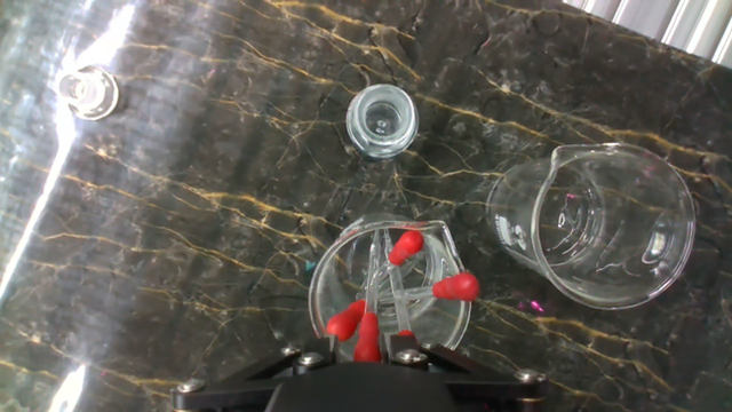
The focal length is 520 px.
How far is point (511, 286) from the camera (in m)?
0.375
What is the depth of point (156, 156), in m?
0.370
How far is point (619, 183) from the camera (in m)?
0.352
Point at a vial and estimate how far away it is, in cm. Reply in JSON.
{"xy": [382, 118], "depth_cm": 30.4}
